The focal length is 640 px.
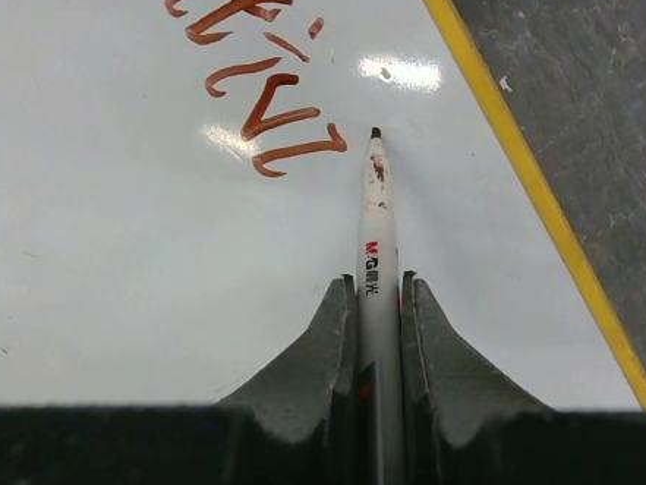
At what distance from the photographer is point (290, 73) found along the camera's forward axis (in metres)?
0.184

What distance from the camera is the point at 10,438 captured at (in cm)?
3.6

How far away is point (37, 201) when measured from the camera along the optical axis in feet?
0.775

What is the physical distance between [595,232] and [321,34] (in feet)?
1.051

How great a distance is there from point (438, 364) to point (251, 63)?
0.405 ft

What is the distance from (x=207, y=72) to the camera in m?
0.192

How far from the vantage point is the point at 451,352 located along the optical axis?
9.7 cm

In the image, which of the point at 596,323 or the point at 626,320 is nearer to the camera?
the point at 596,323

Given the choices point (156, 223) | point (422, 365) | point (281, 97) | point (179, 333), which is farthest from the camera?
point (179, 333)

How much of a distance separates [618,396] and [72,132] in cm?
20.2

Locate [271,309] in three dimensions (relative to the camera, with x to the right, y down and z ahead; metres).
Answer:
(-0.017, 0.024, 0.230)

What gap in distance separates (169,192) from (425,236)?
0.087 meters

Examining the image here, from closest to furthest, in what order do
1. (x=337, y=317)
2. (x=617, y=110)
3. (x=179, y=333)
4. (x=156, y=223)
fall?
(x=337, y=317) < (x=156, y=223) < (x=179, y=333) < (x=617, y=110)

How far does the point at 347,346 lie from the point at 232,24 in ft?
0.383

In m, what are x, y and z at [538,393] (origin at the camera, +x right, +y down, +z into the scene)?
(0.075, 0.052, 0.215)

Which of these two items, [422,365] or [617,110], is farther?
[617,110]

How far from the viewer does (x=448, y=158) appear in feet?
0.599

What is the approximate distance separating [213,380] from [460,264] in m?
0.114

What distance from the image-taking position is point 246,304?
232mm

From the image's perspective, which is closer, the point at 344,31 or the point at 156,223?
the point at 344,31

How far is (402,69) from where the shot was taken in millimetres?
174

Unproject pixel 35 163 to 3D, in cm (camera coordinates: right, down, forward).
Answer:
(-9.8, -2.7, 22.8)

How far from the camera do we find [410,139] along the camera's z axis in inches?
7.22
